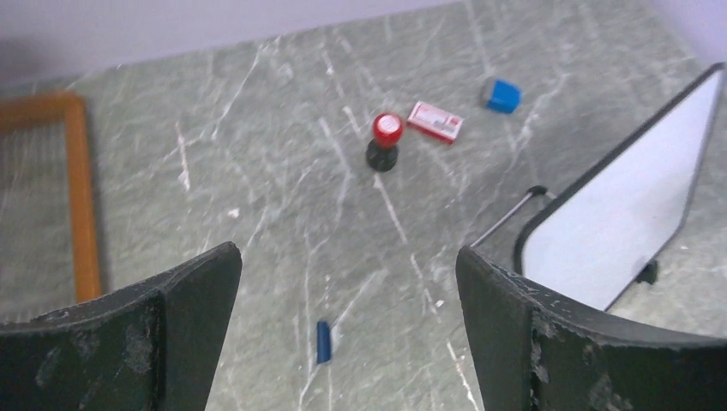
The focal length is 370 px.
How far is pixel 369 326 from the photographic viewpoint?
398 millimetres

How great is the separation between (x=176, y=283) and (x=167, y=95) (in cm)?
48.7

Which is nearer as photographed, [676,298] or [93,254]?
[93,254]

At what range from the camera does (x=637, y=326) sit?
72 millimetres

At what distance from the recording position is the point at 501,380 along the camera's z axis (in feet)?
0.328

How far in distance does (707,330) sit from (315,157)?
507mm

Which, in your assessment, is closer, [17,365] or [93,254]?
[17,365]

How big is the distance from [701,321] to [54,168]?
786 mm

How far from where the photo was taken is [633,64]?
599 mm

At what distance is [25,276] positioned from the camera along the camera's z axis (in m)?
0.386

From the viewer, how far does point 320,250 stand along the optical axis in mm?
428

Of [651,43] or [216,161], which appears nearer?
[216,161]

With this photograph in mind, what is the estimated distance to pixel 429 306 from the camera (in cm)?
41.2

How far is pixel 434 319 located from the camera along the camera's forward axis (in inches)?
15.97

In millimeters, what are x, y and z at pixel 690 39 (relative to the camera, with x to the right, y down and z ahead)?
(571, -293, 638)

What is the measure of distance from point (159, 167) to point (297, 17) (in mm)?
298

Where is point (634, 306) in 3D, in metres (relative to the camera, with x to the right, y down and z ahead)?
(0.320, 0.116, 0.430)

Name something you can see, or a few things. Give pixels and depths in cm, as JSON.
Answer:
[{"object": "blue cap", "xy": [322, 342], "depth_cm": 37.9}]
